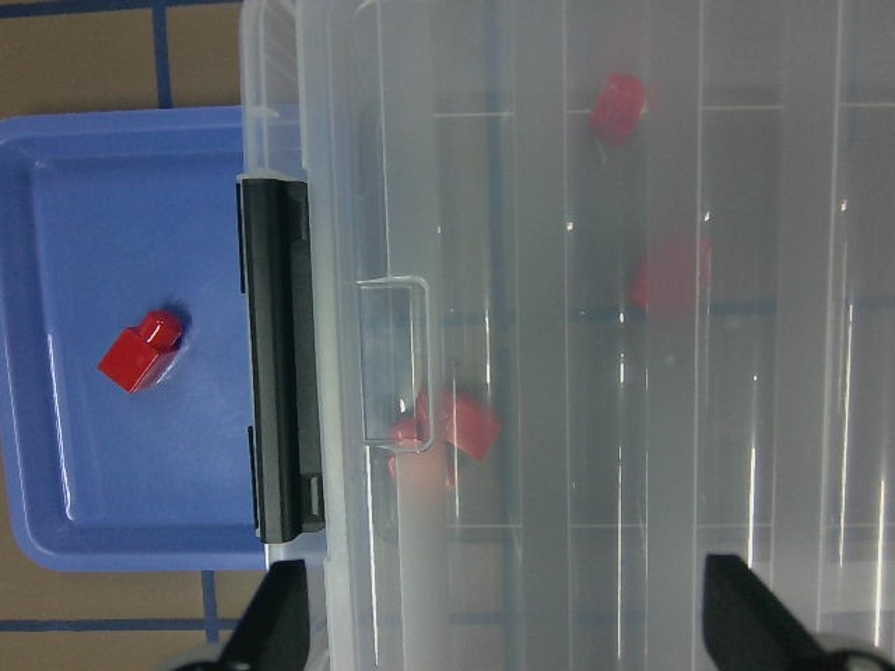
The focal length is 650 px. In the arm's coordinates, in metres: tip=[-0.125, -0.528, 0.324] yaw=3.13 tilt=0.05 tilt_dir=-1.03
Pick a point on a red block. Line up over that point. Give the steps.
Red block: pixel (139, 351)
Going straight down, the gripper lands at: (483, 384)
Gap right in the image: about -0.243 m
Gap up in the image: about 0.031 m
Image right, in the arm's axes = (cos(yaw), sin(yaw)) = (cos(3.13), sin(3.13)) = (-1.000, 0.012)
Image up, in the arm's axes = (-sin(yaw), cos(yaw)) = (-0.012, -1.000)
Move = gap right * image right + gap up * image up = -0.243 * (-1.000, 0.012) + 0.031 * (-0.012, -1.000) = (0.243, -0.034) m
Target = tip + move = (-0.125, -0.528) + (0.243, -0.034) = (0.118, -0.562) m
Distance to move = sqrt(0.243^2 + (-0.034)^2) = 0.245 m
Lined up to begin with (within 0.02 m)? 0.245 >= 0.02, so no
